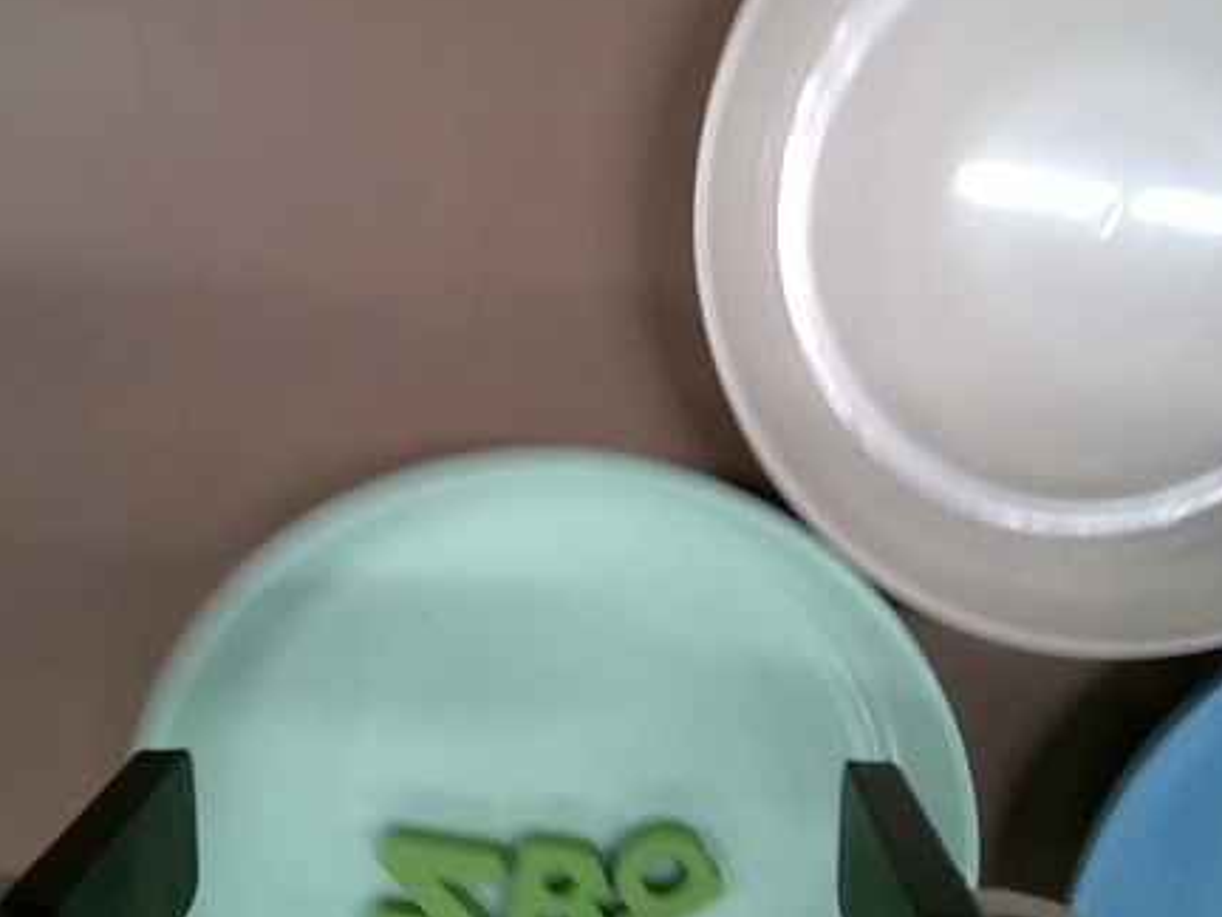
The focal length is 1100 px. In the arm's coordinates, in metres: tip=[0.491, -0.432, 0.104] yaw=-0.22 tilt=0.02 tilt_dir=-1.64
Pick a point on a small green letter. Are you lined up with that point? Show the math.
Small green letter: pixel (666, 873)
Where the gripper would land: (545, 606)
Error right in the image: about 0.029 m
Error up in the image: about -0.070 m
Image right, in the arm's axes = (cos(yaw), sin(yaw)) = (cos(-0.22), sin(-0.22)) = (0.976, -0.218)
Image up, in the arm's axes = (-sin(yaw), cos(yaw)) = (0.218, 0.976)
Move = error right * image right + error up * image up = 0.029 * (0.976, -0.218) + (-0.070) * (0.218, 0.976) = (0.013, -0.075) m
New position = tip + move = (0.491, -0.432) + (0.013, -0.075) = (0.504, -0.507) m
Distance to move = sqrt(0.013^2 + (-0.075)^2) = 0.076 m
Lined up (within 0.02 m)? 0.076 >= 0.02, so no
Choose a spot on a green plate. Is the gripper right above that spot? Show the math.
Green plate: pixel (533, 660)
Where the gripper would land: (545, 606)
Error right in the image: about -0.003 m
Error up in the image: about -0.014 m
Image right, in the arm's axes = (cos(yaw), sin(yaw)) = (cos(-0.22), sin(-0.22)) = (0.976, -0.218)
Image up, in the arm's axes = (-sin(yaw), cos(yaw)) = (0.218, 0.976)
Move = error right * image right + error up * image up = -0.003 * (0.976, -0.218) + (-0.014) * (0.218, 0.976) = (-0.006, -0.013) m
New position = tip + move = (0.491, -0.432) + (-0.006, -0.013) = (0.485, -0.445) m
Distance to move = sqrt((-0.006)^2 + (-0.013)^2) = 0.014 m
Lined up (within 0.02 m)? 0.014 < 0.02, so yes
